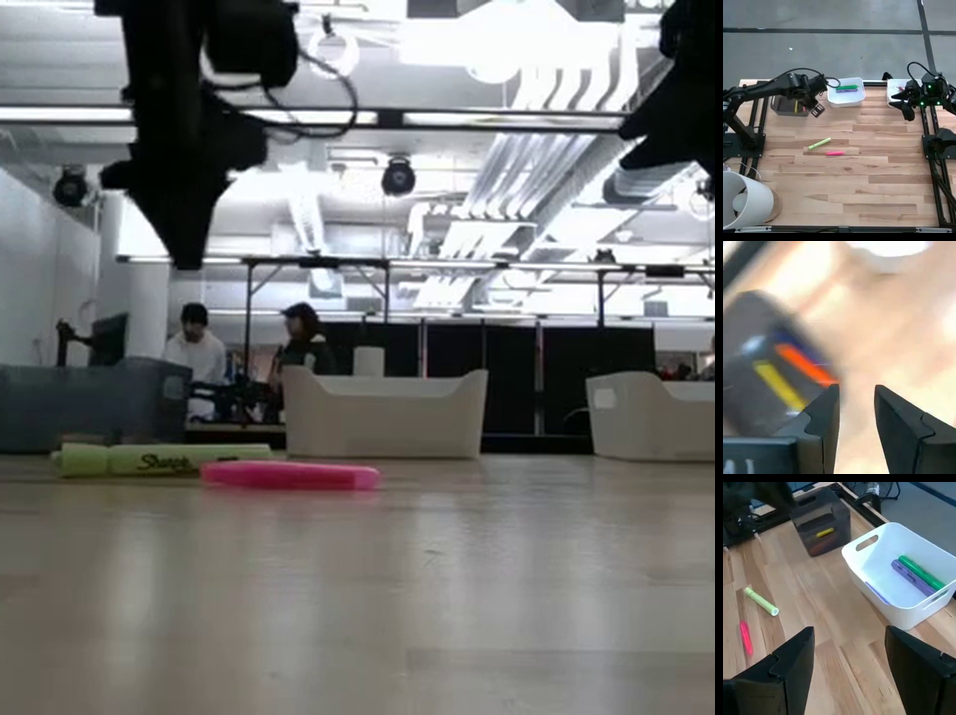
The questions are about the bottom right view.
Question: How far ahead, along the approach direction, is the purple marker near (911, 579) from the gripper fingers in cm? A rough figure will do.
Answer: 31 centimetres.

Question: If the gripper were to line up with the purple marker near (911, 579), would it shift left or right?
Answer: Pretty sure it's right.

